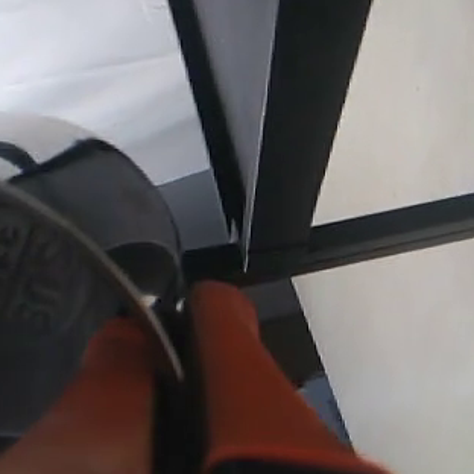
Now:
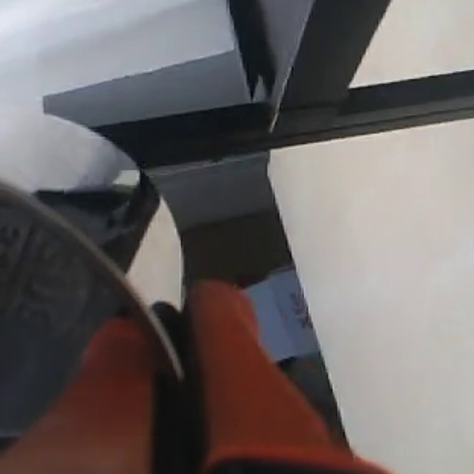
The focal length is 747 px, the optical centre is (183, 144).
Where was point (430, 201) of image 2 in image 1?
[444, 303]
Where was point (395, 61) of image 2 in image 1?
[396, 165]
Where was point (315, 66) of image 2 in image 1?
[280, 211]
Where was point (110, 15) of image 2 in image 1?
[122, 131]
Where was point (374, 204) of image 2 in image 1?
[393, 306]
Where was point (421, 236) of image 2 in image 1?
[440, 339]
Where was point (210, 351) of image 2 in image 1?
on the gripper
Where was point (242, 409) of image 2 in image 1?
on the gripper
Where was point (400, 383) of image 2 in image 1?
out of view
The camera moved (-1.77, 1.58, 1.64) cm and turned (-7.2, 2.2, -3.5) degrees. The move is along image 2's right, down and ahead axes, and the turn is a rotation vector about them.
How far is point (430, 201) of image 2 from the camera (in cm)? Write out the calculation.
Same point in image 1: (444, 303)
Lens distortion: small
Corrected for the turn = (444, 303) rotated by (7.2, -2.2, 3.5) degrees = (400, 220)
Shift in x = 400 − 430 = -30 px
Pixels from centre = 400 − 183 = 217 px
Depth = (focal length × move right − pixels from centre × move ahead) / shift = (747 × (-1.77) − 217 × 1.64) / (-30) = (-1322.19 − 355.88) / (-30) = -1678.07 / (-30) = 55.9 cm
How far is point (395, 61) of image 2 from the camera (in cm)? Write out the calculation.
Same point in image 1: (396, 165)
Lens distortion: small
Corrected for the turn = (396, 165) rotated by (7.2, -2.2, 3.5) degrees = (367, 83)
Shift in x = 367 − 395 = -28 px
Pixels from centre = 367 − 183 = 184 px
Depth = (focal length × move right − pixels from centre × move ahead) / shift = (747 × (-1.77) − 184 × 1.64) / (-28) = (-1322.19 − 301.76) / (-28) = -1623.95 / (-28) = 58.0 cm
